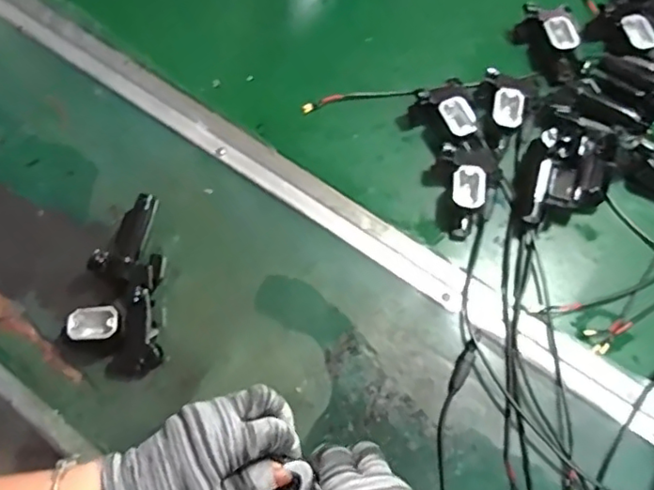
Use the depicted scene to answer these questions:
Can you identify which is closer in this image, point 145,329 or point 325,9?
point 145,329

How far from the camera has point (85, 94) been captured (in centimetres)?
61.3

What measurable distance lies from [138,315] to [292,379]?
0.456 ft

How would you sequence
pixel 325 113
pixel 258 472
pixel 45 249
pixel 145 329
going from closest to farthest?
pixel 258 472
pixel 145 329
pixel 45 249
pixel 325 113

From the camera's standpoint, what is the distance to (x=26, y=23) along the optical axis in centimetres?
66.0

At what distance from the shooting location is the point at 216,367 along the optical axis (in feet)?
1.640

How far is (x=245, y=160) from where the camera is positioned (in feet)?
1.927

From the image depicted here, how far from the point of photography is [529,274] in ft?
1.760

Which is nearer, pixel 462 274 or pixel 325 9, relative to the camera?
pixel 462 274

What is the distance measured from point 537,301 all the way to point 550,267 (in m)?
0.039

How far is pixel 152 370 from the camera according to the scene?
51.2 cm

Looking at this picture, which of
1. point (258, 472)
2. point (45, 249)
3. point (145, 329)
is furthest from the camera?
point (45, 249)

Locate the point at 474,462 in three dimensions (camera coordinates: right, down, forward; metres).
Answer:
(0.118, 0.174, 0.477)

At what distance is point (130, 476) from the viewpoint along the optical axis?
39.1 cm

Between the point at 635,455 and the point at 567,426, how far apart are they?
0.185 ft

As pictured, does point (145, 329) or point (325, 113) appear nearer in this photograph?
point (145, 329)

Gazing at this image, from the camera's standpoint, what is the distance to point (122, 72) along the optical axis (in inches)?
24.70

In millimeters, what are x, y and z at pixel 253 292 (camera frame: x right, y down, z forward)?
(-66, 42, 530)

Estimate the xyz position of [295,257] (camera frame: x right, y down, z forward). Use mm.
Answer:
(-29, 12, 541)

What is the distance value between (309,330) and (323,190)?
14.2 cm

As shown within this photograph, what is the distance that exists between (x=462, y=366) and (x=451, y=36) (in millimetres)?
375

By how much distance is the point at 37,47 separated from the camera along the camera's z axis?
25.41 inches

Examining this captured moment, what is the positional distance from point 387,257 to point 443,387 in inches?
4.83
